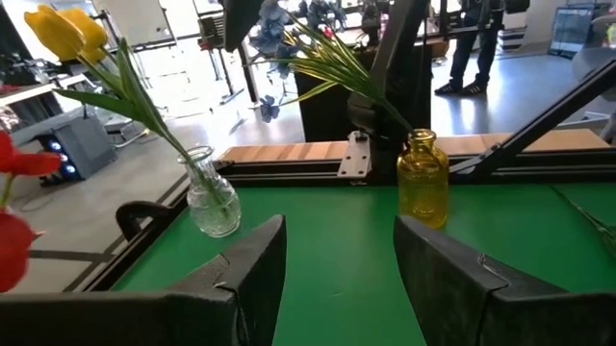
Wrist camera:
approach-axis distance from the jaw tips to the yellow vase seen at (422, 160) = 26.2 cm
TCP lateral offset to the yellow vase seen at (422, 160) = 12.2 cm to the right
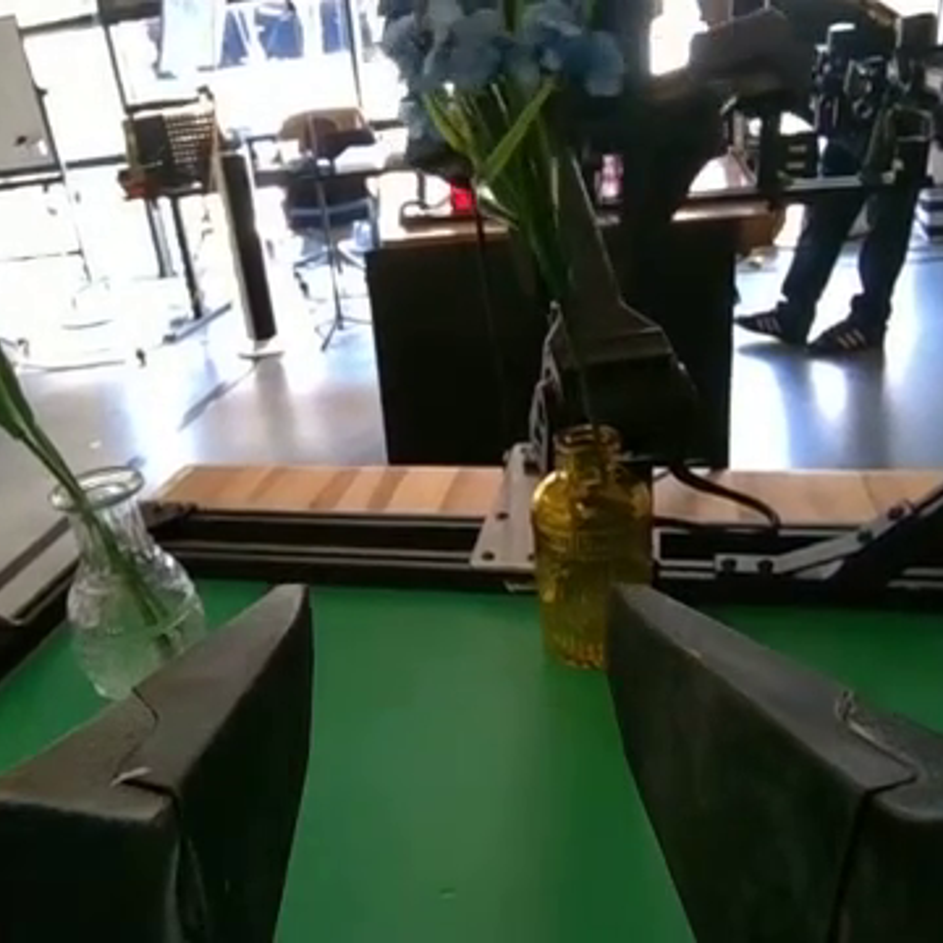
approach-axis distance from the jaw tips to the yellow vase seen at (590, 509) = 30.9 cm
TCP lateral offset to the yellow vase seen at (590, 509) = 9.6 cm to the right
